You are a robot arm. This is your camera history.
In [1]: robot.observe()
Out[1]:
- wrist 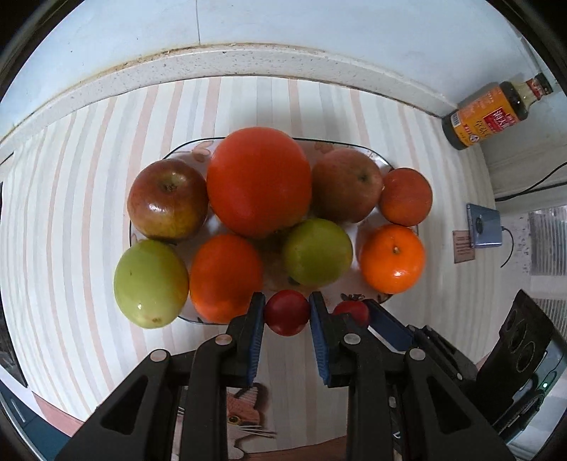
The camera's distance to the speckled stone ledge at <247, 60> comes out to 182 mm.
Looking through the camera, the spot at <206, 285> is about 123 mm away.
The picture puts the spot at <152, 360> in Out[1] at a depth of 61 mm.
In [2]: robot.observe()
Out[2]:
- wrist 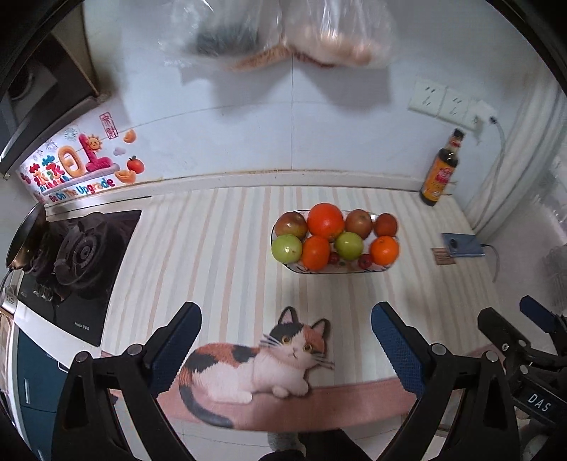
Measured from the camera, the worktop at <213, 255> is 449 mm away.
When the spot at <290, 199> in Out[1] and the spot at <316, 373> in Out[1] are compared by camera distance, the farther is the spot at <316, 373> in Out[1].
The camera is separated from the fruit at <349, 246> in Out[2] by 391 mm.
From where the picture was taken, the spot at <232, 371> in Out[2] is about 316 mm away.
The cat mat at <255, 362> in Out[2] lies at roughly 327 mm from the camera.
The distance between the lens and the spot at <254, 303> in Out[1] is 110 mm.
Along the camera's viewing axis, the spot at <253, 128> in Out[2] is 437 mm out.
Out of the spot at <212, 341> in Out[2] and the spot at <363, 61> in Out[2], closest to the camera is the spot at <363, 61> in Out[2].
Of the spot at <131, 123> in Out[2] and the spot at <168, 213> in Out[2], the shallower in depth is the spot at <131, 123> in Out[2].
